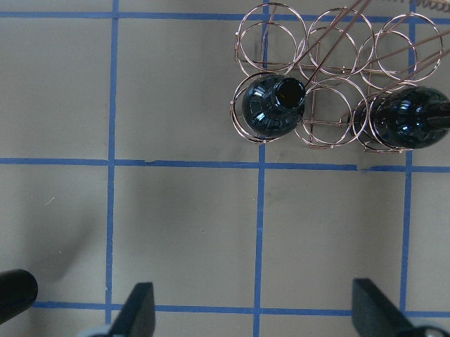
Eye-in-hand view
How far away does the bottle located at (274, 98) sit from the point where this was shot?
27.5 cm
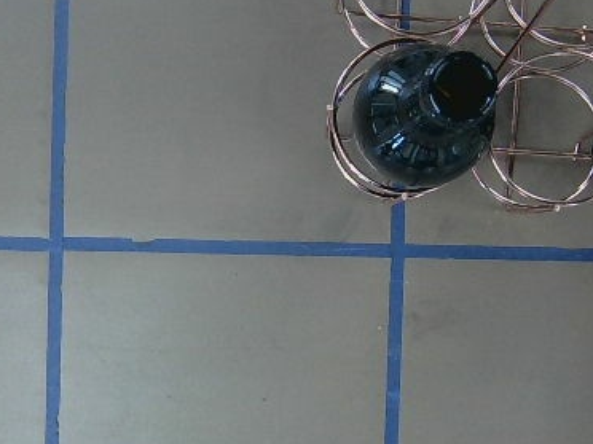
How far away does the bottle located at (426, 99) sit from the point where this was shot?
27.4 cm
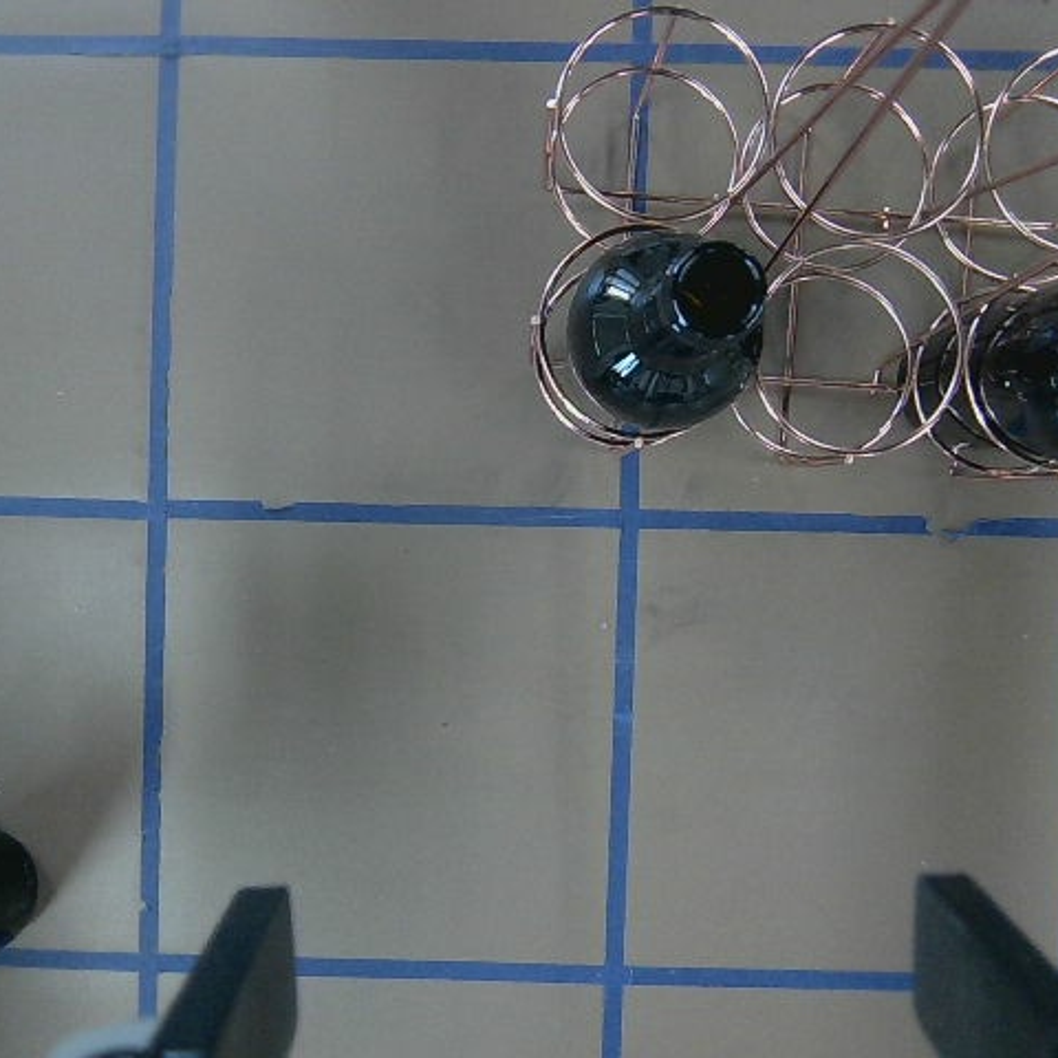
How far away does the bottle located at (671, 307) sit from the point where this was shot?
27.3 cm
